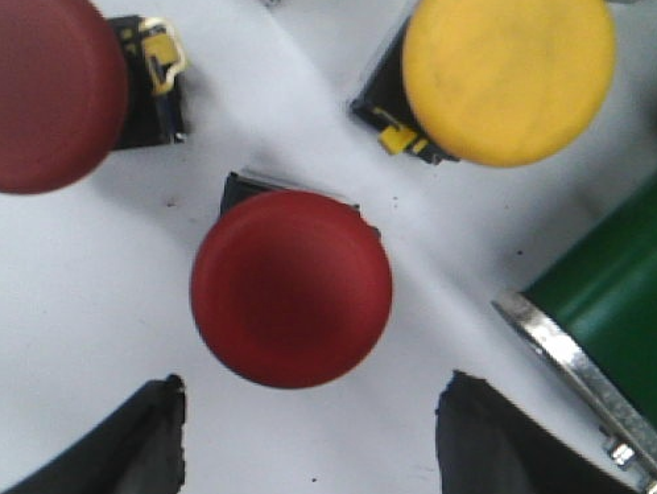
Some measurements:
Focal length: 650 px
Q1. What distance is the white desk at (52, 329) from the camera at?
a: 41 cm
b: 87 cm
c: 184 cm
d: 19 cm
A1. d

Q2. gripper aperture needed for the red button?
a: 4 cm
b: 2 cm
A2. a

